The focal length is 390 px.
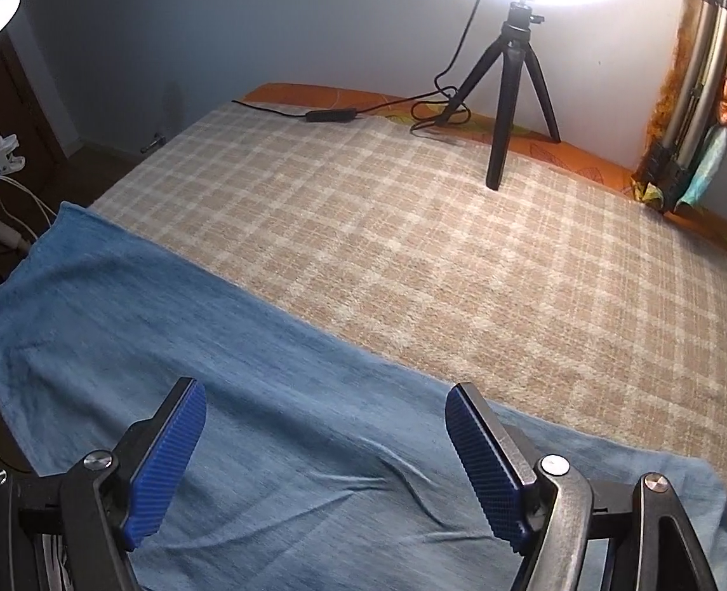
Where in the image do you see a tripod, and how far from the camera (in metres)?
[505,104], 0.363 metres

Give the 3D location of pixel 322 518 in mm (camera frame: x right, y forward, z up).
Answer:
(-21, 210, -135)

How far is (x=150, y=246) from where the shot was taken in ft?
1.190

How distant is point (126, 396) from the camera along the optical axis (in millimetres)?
263

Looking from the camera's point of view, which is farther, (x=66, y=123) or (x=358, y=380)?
(x=66, y=123)

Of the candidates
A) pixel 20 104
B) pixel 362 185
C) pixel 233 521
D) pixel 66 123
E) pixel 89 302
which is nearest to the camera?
pixel 233 521

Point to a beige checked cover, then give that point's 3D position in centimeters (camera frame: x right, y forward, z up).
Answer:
[445,244], at (7.4, 34.8, 4.5)

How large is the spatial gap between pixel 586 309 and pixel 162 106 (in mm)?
1045

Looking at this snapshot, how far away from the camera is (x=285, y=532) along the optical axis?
203 millimetres

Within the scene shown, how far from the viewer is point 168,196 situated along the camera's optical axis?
1.411 feet

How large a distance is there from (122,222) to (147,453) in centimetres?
43.2

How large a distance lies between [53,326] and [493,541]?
0.424m

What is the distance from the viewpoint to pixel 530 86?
0.419 meters

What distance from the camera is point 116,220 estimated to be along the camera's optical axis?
1.350 ft

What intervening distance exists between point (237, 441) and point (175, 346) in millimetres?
101

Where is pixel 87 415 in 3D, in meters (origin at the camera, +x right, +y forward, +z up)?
(-0.220, 0.252, -0.102)

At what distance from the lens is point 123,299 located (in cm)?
32.4

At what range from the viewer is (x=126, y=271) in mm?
344
